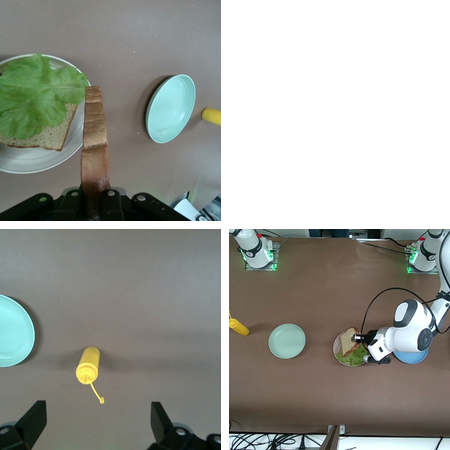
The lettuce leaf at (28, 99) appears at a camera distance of 0.257 meters.
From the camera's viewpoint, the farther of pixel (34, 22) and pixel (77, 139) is pixel (77, 139).
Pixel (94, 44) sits 0.328 meters from the camera.
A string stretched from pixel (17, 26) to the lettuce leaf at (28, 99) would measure 0.103 meters.
